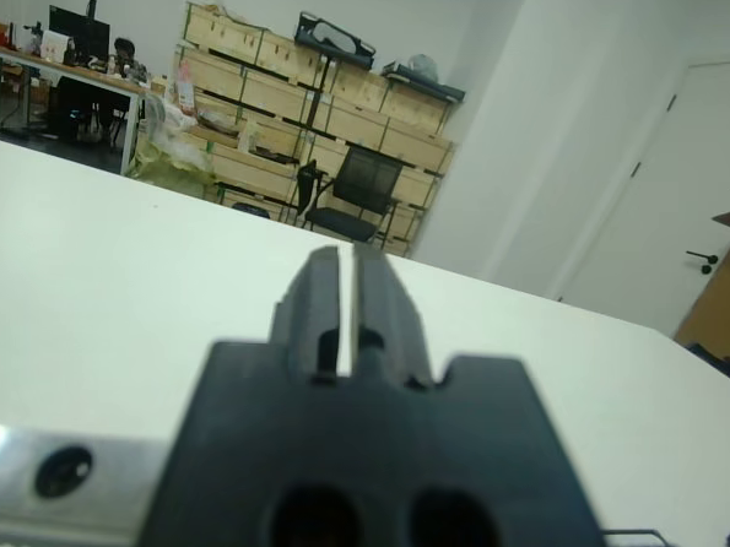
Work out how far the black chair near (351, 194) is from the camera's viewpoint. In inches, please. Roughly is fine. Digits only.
101

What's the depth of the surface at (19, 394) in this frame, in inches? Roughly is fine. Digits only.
7

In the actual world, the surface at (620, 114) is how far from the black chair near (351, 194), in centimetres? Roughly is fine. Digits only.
192

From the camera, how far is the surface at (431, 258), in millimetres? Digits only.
2903

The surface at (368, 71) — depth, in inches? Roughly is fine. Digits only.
108

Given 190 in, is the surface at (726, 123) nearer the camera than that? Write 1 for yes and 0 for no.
1

